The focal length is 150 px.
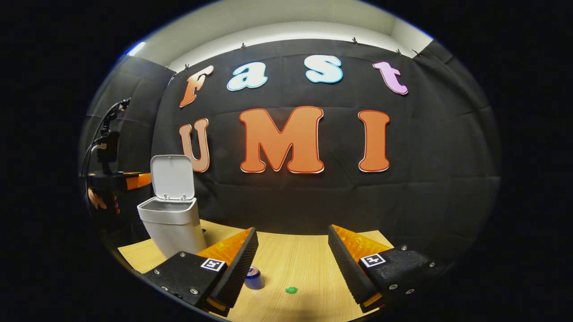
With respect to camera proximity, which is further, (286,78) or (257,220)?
(257,220)

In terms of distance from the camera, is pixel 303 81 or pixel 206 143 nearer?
pixel 303 81

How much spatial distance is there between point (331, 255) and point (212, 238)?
548 mm

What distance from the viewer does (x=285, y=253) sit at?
0.48m

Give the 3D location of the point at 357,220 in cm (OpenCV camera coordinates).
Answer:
(32.9, 29.1, 56.0)

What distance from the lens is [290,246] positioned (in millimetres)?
529

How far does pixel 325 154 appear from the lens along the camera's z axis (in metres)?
0.54

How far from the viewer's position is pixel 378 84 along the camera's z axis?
0.45 meters

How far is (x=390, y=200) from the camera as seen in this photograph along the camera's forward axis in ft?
1.68

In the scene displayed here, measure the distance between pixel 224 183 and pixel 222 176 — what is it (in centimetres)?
3.8

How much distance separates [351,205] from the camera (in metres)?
0.55

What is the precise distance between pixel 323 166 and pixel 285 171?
0.513 feet

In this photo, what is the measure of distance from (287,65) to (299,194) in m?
0.70

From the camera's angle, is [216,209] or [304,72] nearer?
[304,72]

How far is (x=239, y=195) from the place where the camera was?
2.099ft

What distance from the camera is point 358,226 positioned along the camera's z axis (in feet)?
1.85

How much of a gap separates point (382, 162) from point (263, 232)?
2.219 ft

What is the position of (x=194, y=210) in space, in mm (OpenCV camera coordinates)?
(-295, 167, 374)

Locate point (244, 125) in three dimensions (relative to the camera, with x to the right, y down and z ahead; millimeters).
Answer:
(-183, -197, 587)

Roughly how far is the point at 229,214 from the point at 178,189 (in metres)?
0.33

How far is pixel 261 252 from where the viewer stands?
484mm
